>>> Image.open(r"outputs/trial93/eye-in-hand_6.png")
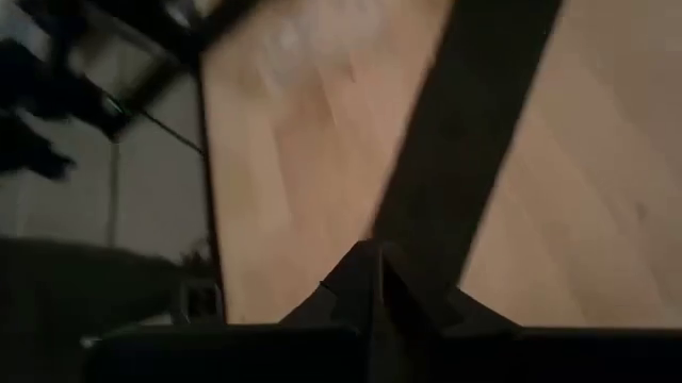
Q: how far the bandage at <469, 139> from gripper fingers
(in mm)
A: Roughly 223 millimetres.
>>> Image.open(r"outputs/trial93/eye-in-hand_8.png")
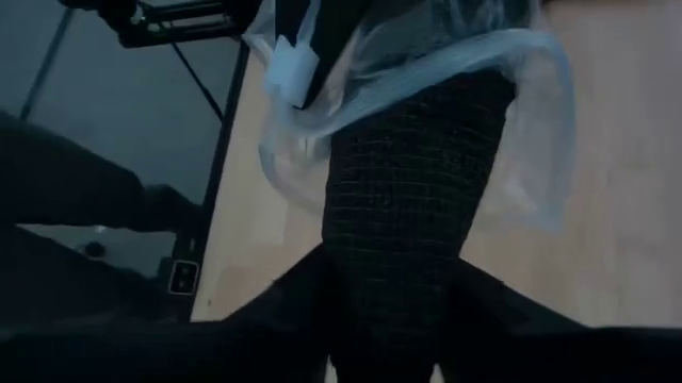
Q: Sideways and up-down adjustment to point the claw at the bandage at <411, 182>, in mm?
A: 5 millimetres to the right; 30 millimetres up.
